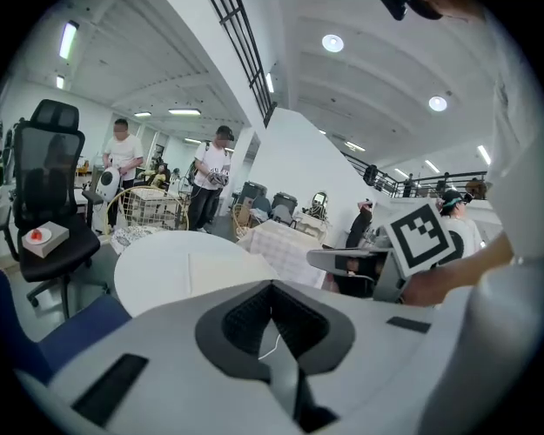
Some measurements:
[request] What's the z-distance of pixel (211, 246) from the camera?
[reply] Looks like 0.54 metres.
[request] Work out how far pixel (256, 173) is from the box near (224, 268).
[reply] Around 3.77 metres, point to point.
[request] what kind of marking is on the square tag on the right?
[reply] a black and white blocky code pattern
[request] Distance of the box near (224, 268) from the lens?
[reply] Somewhere near 0.32 metres.
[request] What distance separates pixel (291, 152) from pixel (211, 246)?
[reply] I'd say 3.77 metres.
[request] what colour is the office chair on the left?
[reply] the office chair on the left is black.
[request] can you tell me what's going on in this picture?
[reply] it's a wide fisheye view from a gripper in a big bright indoor space, with a round white table, an office chair and several people standing around in the background.
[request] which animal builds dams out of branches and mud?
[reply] beavers build dams out of branches and mud.
